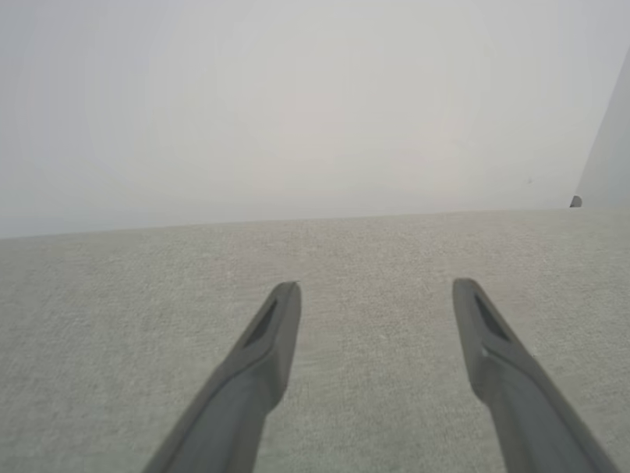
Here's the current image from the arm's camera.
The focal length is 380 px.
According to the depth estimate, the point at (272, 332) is 8.5 cm from the camera.
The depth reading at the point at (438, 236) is 32.2 cm.
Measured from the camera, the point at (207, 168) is 53.9 cm away.
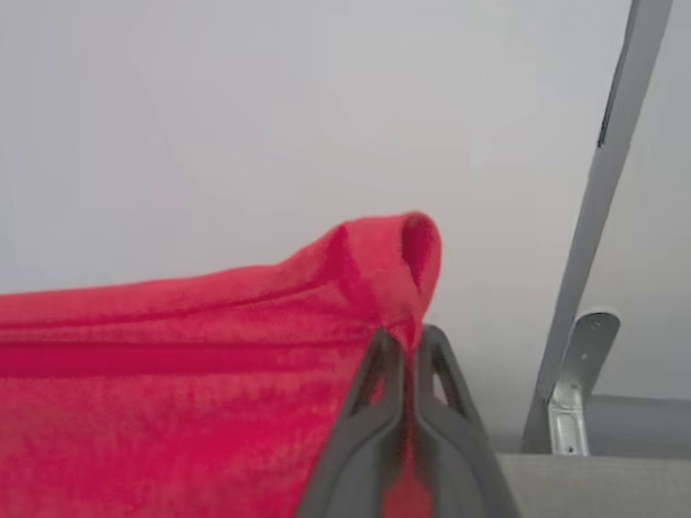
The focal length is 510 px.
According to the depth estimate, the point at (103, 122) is 32.3 cm from the camera.
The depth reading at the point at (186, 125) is 32.5 cm.
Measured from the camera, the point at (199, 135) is 33.0 cm away.
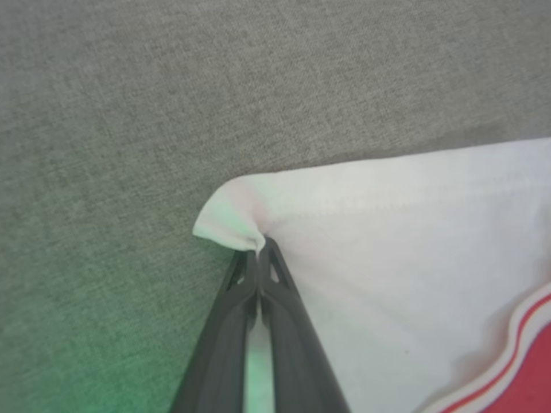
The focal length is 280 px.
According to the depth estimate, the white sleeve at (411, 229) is 10.9 cm from the camera.
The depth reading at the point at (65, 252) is 8.5 cm.
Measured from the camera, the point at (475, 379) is 11.1 cm away.
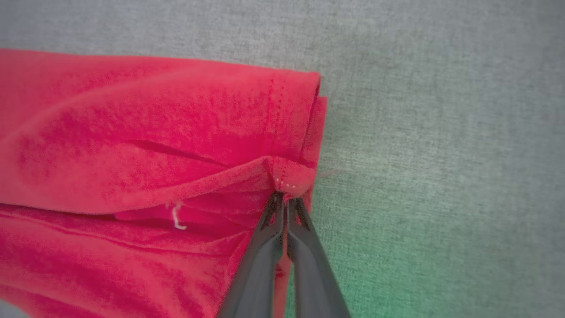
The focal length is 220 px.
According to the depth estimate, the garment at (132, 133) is 9.9 cm from the camera.
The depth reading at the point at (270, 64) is 10.7 cm.
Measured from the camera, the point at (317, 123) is 9.9 cm away.
